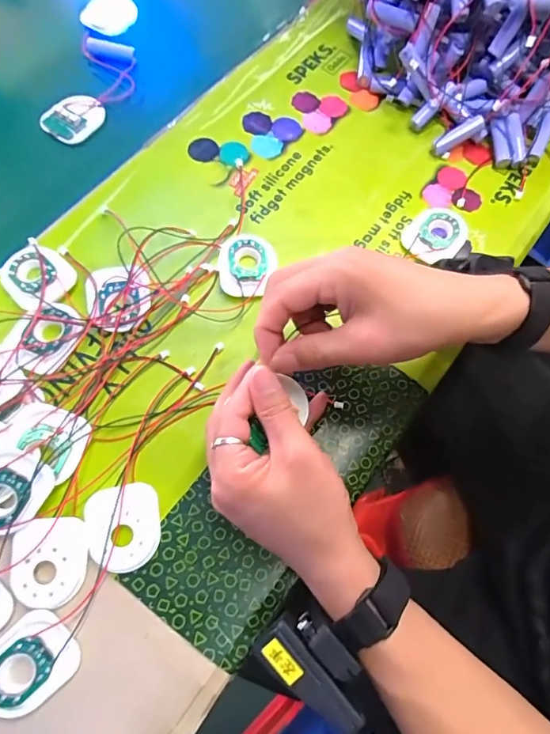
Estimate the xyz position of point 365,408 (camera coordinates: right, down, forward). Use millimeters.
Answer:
(72, 33, 348)

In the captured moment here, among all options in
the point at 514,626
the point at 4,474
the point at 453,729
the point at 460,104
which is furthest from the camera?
the point at 460,104

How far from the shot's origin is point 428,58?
438 mm

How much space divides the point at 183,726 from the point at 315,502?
0.167m

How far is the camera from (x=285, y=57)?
0.501 meters

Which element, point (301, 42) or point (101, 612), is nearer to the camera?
point (101, 612)

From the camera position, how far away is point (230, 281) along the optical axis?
0.389 meters

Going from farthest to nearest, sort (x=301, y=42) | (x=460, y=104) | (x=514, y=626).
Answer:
(x=301, y=42), (x=460, y=104), (x=514, y=626)

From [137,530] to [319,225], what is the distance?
29.3cm

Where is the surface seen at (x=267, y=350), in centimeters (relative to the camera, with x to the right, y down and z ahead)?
(-0.3, -1.0, 29.0)

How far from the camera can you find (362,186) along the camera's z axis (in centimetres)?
43.7

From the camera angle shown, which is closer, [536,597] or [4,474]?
[4,474]

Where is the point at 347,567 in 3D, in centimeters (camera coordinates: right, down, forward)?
(4.3, 11.6, 24.9)

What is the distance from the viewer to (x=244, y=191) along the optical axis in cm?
43.4

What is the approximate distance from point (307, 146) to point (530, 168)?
0.222 metres

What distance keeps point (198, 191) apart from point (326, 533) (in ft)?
1.080

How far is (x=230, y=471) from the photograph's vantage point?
0.262 metres

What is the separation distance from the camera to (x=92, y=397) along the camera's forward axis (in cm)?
35.9

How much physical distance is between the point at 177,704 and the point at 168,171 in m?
0.425

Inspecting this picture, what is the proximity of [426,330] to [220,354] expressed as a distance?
17.5 cm

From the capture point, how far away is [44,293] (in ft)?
1.254

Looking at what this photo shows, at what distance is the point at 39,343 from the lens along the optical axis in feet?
1.216

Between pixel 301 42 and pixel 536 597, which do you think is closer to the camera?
pixel 536 597
